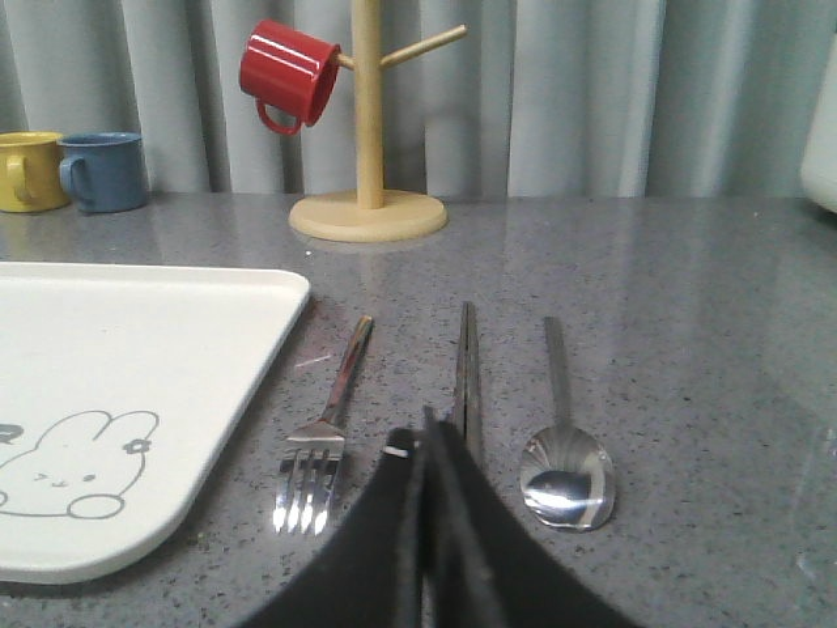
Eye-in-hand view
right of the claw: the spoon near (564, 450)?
yes
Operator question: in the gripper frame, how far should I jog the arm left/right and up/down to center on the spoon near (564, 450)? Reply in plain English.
To center the spoon near (564, 450) on the tool axis, the gripper moves 5.9 cm to the right and 8.3 cm down.
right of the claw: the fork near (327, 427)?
no
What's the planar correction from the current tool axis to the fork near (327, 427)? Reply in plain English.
The alignment correction needed for the fork near (327, 427) in the end effector's frame is 4.1 cm to the left and 7.5 cm down.
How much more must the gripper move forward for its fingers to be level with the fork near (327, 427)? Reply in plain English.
For the fingertips to be even with the fork near (327, 427), the arm must advance 13.7 cm.
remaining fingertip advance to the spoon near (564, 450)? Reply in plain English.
The remaining forward travel before the fingers are even with the spoon near (564, 450) is 13.3 cm.
